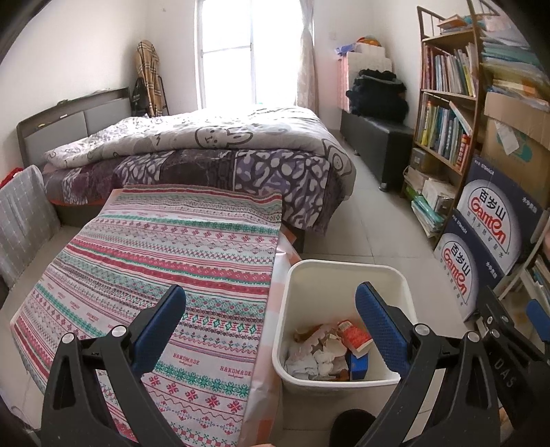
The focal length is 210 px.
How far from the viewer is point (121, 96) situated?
1.651 m

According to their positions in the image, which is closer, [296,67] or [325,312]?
[325,312]

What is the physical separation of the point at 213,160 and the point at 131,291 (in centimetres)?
44.1

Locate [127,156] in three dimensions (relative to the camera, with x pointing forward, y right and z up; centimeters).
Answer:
(73.1, -62.8, 31.3)

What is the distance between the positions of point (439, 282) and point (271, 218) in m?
0.696

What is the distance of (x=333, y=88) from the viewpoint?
197.5cm

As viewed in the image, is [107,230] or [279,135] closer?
[107,230]

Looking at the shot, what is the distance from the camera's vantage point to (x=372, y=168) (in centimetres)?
127.9

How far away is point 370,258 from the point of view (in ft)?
2.424

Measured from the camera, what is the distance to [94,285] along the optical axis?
313mm

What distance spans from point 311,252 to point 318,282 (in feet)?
1.266

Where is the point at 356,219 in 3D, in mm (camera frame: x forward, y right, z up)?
(937, 401, 38)

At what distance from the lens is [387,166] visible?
105.3 centimetres

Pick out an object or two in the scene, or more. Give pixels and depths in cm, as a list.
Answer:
- striped patterned cloth (164, 258): 38.8 cm
- white trash bin (343, 271): 37.0 cm
- bed (213, 151): 63.7 cm

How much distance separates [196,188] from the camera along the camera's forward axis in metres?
0.608

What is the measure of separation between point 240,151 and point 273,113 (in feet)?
2.767

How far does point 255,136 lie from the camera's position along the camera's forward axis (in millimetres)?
622

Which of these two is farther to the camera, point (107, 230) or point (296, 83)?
point (296, 83)
